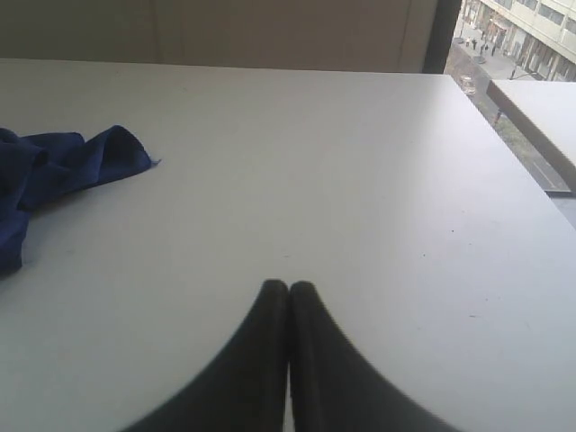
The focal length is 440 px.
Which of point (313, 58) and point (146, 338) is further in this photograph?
point (313, 58)

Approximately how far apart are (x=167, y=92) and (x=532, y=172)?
1.548 ft

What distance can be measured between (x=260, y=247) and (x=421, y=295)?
132mm

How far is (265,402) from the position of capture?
6.5 centimetres

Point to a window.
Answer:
(513,37)

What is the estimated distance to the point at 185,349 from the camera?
0.946 feet

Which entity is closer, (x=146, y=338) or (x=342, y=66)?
(x=146, y=338)

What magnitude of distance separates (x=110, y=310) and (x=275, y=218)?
0.515 feet

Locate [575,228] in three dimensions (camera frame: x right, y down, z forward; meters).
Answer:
(0.260, 0.028, 0.404)

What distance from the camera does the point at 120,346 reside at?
0.29 meters

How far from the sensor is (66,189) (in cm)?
40.4

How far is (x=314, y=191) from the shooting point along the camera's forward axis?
1.442 feet

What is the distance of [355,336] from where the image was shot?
0.30 meters

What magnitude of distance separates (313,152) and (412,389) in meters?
0.29

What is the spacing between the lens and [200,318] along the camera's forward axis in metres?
0.31

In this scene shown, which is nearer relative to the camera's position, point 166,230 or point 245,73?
point 166,230

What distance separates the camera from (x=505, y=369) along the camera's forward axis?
0.29 metres

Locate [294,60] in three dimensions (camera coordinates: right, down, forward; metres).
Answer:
(0.017, -0.311, 1.014)
